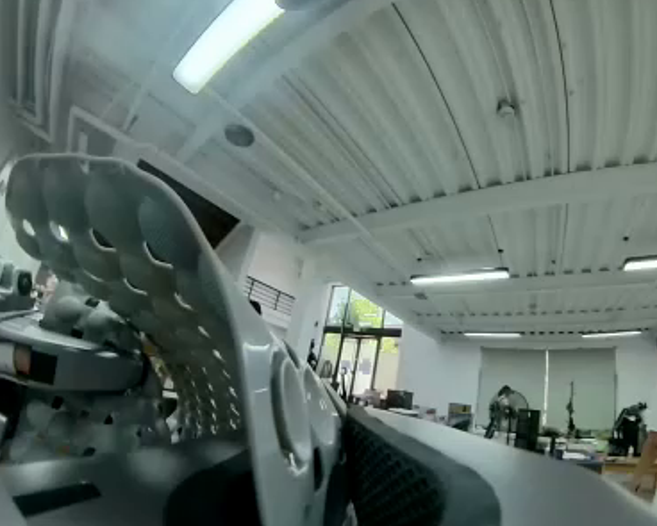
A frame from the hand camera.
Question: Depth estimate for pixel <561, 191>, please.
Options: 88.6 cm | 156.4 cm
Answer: 156.4 cm

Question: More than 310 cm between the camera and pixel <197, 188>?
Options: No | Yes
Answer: No

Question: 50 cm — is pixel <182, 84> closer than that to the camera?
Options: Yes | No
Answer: No

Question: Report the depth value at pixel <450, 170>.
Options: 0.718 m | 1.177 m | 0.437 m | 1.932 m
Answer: 1.932 m

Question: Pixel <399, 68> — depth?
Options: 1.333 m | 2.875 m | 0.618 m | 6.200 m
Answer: 1.333 m

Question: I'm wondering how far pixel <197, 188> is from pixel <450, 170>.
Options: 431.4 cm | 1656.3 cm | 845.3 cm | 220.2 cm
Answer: 220.2 cm

